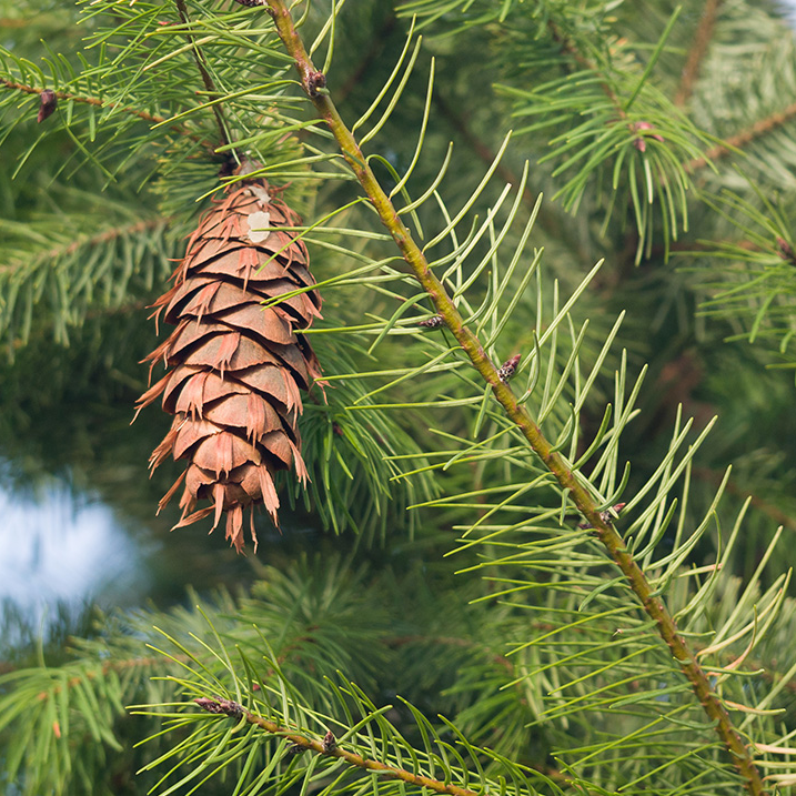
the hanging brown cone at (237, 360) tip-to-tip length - 7.4 cm
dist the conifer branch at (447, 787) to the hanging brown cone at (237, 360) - 9.5 cm
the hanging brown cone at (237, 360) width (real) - 3.5 cm
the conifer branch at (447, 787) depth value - 22.8 cm
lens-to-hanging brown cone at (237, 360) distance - 23.6 cm
